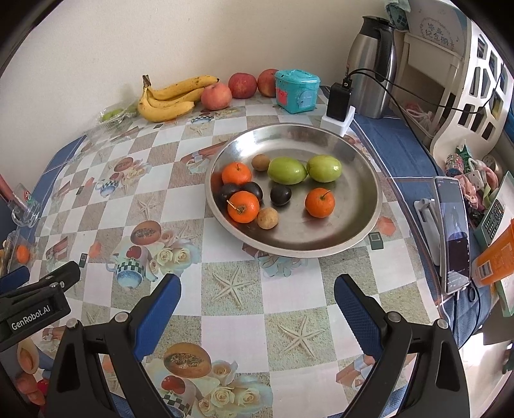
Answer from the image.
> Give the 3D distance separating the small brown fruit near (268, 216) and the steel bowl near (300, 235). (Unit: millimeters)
45mm
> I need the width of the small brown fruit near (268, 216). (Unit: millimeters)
24mm
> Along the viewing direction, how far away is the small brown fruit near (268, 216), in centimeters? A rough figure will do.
22cm
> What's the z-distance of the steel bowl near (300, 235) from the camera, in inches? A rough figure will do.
9in
